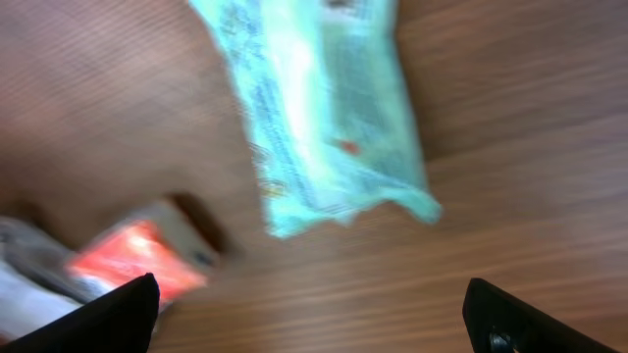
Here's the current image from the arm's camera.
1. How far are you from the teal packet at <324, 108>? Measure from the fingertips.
0.080m.
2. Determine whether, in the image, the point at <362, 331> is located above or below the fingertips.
Below.
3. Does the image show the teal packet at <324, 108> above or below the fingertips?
Above.
